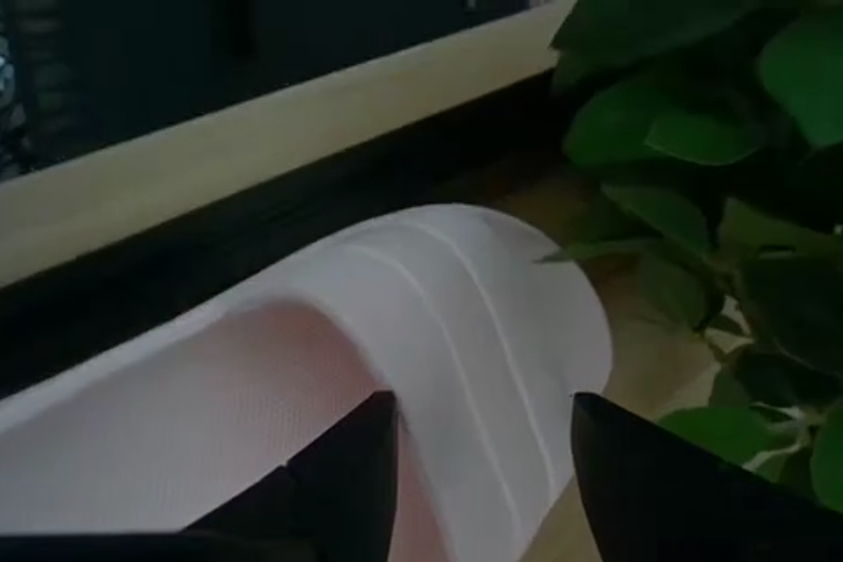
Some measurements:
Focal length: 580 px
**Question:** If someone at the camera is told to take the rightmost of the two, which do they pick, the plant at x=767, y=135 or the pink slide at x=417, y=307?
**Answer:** The plant.

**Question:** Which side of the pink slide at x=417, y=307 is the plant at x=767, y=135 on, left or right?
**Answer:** Right.

